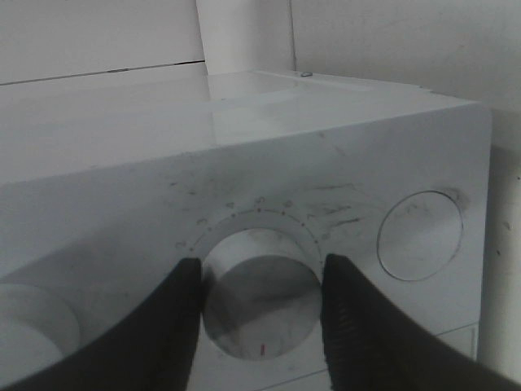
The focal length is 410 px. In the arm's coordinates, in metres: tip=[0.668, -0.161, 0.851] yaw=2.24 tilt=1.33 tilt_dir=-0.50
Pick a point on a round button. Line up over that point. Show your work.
Round button: at (421, 236)
Going straight down, the gripper lands at: (261, 285)
Gap right in the picture ≈ -0.012 m (measured in the arm's xy plane; from this camera angle, the point appears right of the landing spot)
Gap up in the picture ≈ -0.011 m (measured in the arm's xy plane; from this camera angle, the point appears above the landing spot)
Picture right, in the arm's axes = (cos(yaw), sin(yaw)) = (cos(2.24), sin(2.24)) = (-0.620, 0.784)
Picture up, in the arm's axes = (-sin(yaw), cos(yaw)) = (-0.784, -0.620)
Move = gap right × picture right + gap up × picture up = -0.012 × (-0.620, 0.784) + (-0.011) × (-0.784, -0.620) = (0.016, -0.003) m
New position = tip + move = (0.668, -0.161) + (0.016, -0.003) = (0.684, -0.164) m
Distance to move = √(0.016² + (-0.003)²) = 0.016 m
Already lined up (within 0.02 m)? 0.016 < 0.02, so yes
